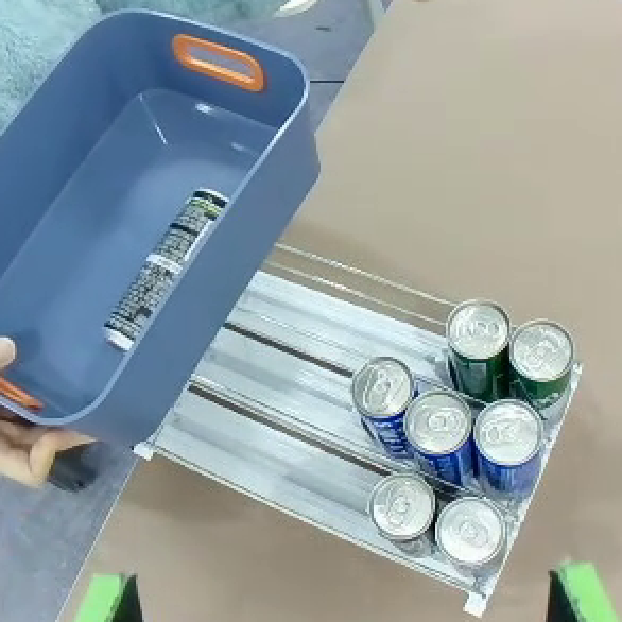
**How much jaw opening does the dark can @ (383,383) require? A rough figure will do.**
4 cm

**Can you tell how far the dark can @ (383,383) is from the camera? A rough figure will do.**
59 cm

